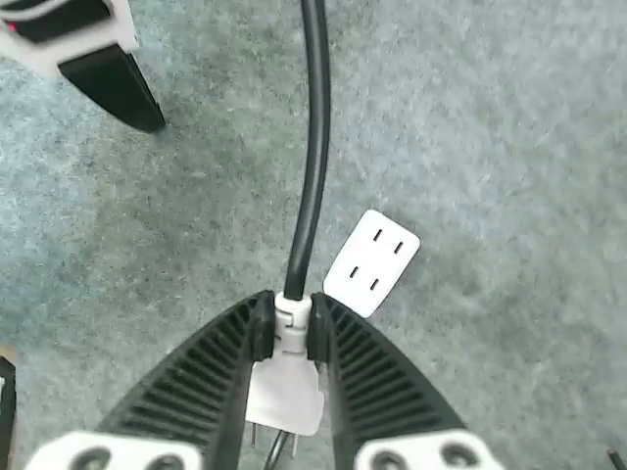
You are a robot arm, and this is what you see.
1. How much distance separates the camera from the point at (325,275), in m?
Approximately 0.236m.
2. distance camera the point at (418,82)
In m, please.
I'd estimate 0.239m.
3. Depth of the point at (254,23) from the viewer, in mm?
Roughly 235mm from the viewpoint.
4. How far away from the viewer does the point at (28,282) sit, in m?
Close to 0.229m.
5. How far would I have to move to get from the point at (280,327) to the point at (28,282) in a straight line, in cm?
About 17.2cm.
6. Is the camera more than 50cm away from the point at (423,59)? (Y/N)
N
